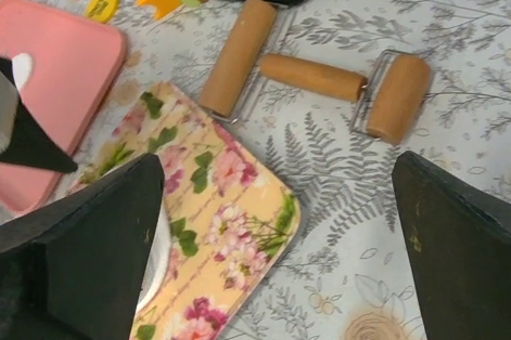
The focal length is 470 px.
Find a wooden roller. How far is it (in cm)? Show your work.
Pixel: (232, 68)
Edges: (212, 111), (263, 2)
Size in the image = sqrt((263 - 212)^2 + (111 - 2)^2) = 120 px
Actual size ≈ 10.5 cm
Distance from the camera = focal length * actual size / size in the image = 470 * 10.5 / 120 = 41.1 cm
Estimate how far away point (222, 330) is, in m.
0.34
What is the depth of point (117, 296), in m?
0.11
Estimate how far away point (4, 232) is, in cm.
8.4
